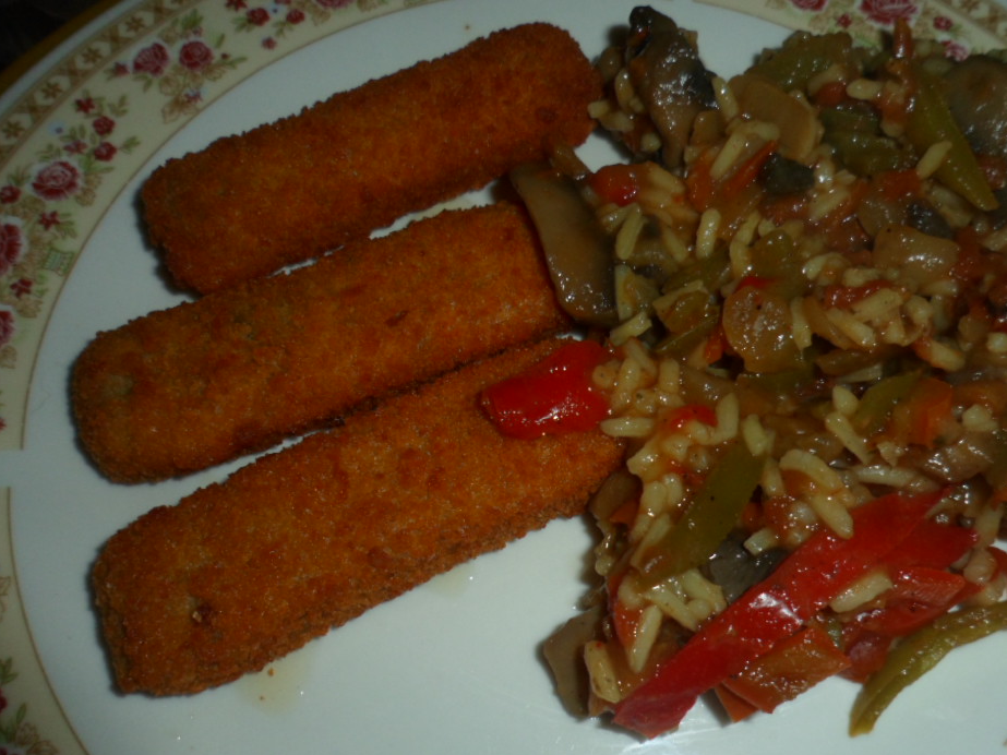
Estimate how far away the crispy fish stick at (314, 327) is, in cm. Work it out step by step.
Edges: (77, 427), (545, 265)
True size ≈ 9.3 cm
Size in pixels = √((545 − 77)² + (427 − 265)²) = 495 px
Focal length ≈ 840 px
Distance from the camera = focal length × true size / size in pixels = 840 × 9.3 / 495 = 15.8 cm
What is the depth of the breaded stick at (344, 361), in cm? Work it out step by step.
Edges: (75, 427), (545, 264)
True size ≈ 9.4 cm
Size in pixels = √((545 − 75)² + (427 − 264)²) = 497 px
Distance from the camera = focal length × true size / size in pixels = 840 × 9.4 / 497 = 15.9 cm
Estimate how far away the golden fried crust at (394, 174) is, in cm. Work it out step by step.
Edges: (150, 244), (594, 72)
True size ≈ 9.9 cm
Size in pixels = √((594 − 150)² + (244 − 72)²) = 476 px
Distance from the camera = focal length × true size / size in pixels = 840 × 9.9 / 476 = 17.5 cm
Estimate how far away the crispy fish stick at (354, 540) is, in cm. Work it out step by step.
Edges: (114, 683), (617, 440)
True size ≈ 9.6 cm
Size in pixels = √((617 − 114)² + (683 − 440)²) = 559 px
Distance from the camera = focal length × true size / size in pixels = 840 × 9.6 / 559 = 14.4 cm
